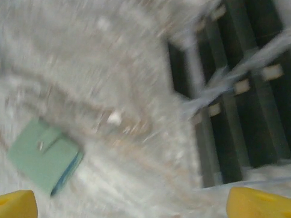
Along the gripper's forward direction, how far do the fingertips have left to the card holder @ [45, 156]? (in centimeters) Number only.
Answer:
21.6
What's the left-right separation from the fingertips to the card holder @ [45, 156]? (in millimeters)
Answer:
left: 125
